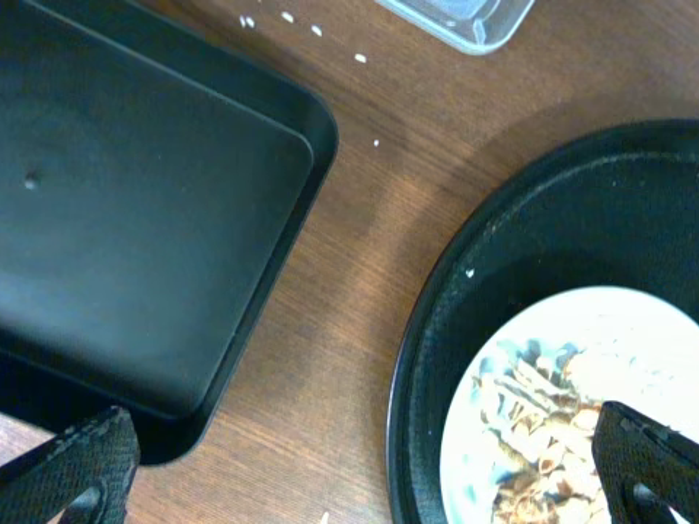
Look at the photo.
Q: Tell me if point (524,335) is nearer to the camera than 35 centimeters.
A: Yes.
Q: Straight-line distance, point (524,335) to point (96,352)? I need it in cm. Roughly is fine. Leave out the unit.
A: 23
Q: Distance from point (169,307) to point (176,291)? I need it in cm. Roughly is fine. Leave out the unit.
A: 1
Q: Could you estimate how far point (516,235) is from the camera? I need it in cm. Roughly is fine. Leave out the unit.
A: 27
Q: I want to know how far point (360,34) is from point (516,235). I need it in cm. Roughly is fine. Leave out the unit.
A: 15
